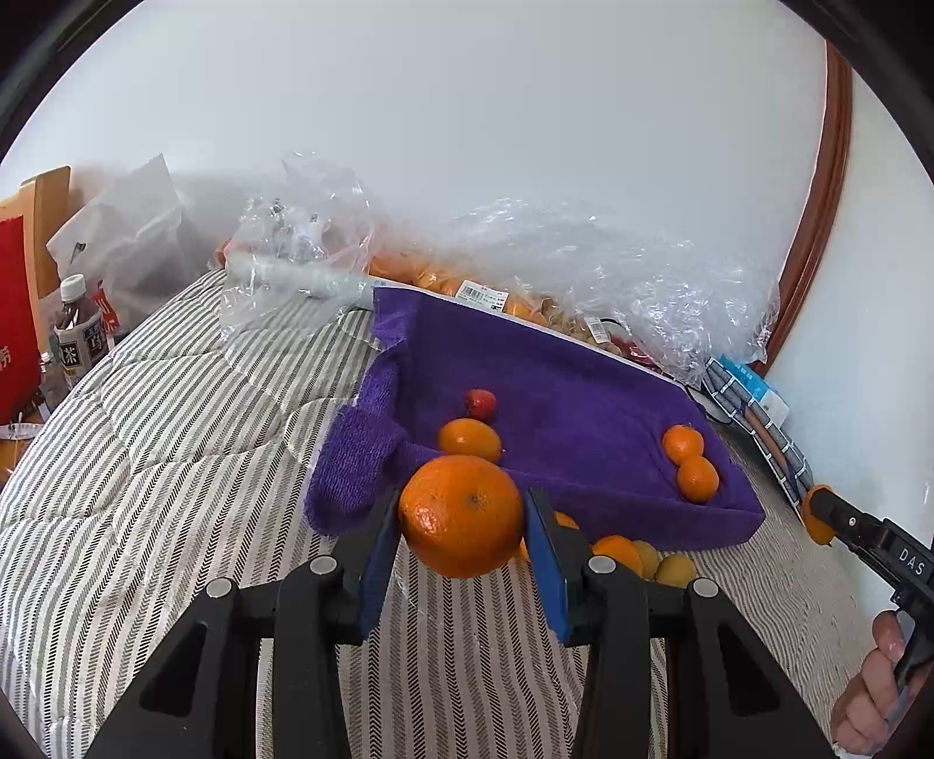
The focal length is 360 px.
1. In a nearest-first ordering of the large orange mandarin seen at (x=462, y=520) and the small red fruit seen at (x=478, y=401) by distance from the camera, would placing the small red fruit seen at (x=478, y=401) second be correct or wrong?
correct
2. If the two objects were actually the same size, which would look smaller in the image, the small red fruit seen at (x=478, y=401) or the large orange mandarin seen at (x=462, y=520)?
the small red fruit
